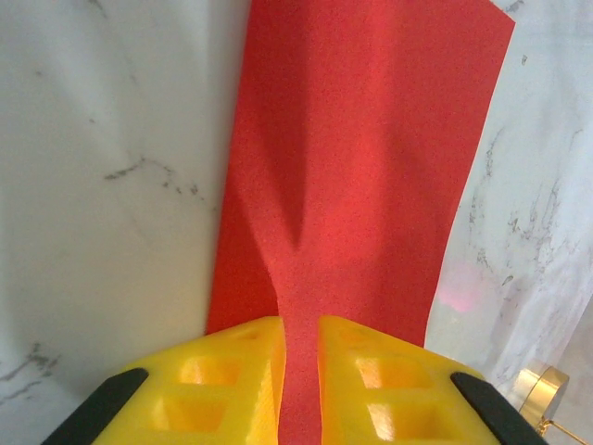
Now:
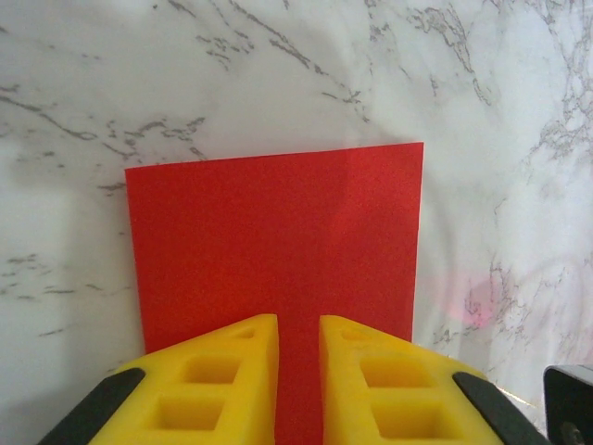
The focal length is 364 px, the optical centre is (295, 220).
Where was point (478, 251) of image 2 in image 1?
[554, 163]
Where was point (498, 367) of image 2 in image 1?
[522, 293]
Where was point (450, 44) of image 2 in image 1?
out of view
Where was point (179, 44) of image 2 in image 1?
out of view
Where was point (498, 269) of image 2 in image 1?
[555, 195]
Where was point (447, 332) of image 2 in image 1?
[515, 221]
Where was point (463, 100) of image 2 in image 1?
out of view
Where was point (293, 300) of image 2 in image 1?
[476, 84]
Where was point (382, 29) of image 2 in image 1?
out of view
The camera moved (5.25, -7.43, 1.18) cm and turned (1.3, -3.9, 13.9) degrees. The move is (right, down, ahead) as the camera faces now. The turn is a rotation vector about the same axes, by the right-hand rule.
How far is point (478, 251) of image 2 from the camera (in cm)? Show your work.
In image 1: (554, 163)
Lens distortion: small
With the camera's turn undone = (554, 163) rotated by (-1.3, 3.9, -13.9) degrees = (570, 102)
Shift in y = 102 − 251 = -149 px
Pixels from centre = 102 − 220 = -118 px
Depth = (focal length × move down − pixels from centre × move ahead) / shift = (364 × (-7.43) − (-118) × 1.18) / (-149) = (-2704.52 − (-139.24)) / (-149) = -2565.28 / (-149) = 17.2 cm
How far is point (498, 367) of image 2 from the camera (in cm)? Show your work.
In image 1: (522, 293)
Lens distortion: small
With the camera's turn undone = (522, 293) rotated by (-1.3, 3.9, -13.9) degrees = (571, 242)
Shift in y = 242 − 367 = -125 px
Pixels from centre = 242 − 220 = 22 px
Depth = (focal length × move down − pixels from centre × move ahead) / shift = (364 × (-7.43) − 22 × 1.18) / (-125) = (-2704.52 − 25.96) / (-125) = -2730.48 / (-125) = 21.8 cm
